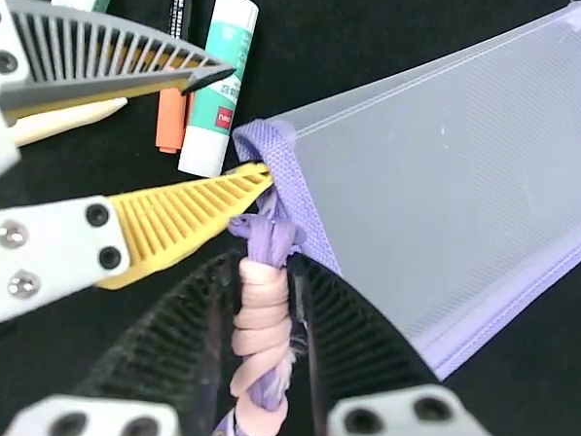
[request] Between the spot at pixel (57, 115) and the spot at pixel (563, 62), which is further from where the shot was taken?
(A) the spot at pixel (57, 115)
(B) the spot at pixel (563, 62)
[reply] B
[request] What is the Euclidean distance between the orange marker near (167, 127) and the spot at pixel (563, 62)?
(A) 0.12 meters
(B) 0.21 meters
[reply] B
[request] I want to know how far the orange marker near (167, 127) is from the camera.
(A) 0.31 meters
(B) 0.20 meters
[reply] B
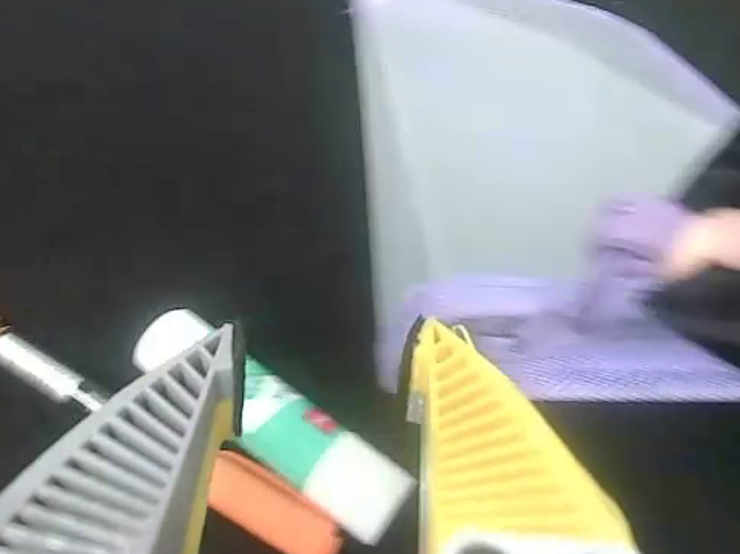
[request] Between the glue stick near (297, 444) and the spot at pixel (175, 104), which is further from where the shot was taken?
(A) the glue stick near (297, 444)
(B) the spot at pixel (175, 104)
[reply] B
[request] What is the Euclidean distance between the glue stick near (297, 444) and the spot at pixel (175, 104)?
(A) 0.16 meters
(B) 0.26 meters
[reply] A
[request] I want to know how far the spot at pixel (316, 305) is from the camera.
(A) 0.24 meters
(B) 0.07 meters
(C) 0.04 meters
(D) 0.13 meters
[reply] A
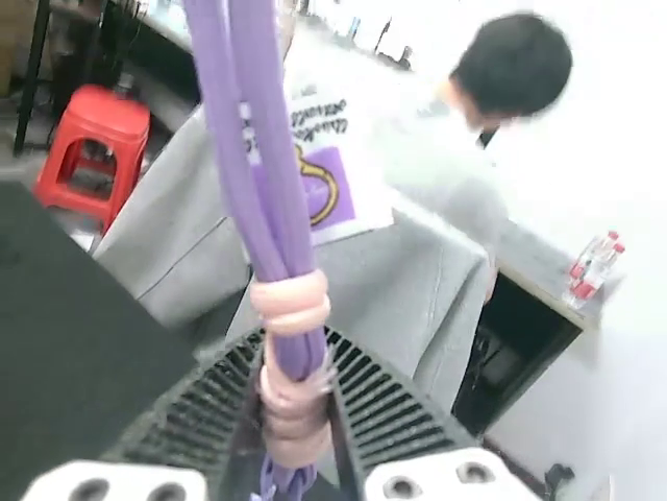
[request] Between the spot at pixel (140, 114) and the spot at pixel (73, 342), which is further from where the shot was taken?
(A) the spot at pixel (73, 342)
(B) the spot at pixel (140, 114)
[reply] B
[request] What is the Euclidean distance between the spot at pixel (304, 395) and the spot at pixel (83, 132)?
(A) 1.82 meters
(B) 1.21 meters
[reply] A
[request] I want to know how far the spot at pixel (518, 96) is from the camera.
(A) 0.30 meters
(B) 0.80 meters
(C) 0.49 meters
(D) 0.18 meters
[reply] B
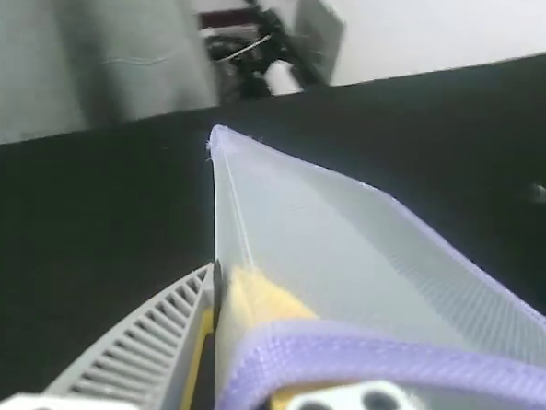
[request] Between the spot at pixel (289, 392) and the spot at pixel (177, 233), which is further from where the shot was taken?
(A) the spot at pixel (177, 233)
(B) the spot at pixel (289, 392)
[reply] A
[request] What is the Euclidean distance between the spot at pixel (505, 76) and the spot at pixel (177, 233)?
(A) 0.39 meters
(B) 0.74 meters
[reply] A
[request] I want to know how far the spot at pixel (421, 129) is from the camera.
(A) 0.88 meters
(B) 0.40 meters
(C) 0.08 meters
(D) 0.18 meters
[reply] B
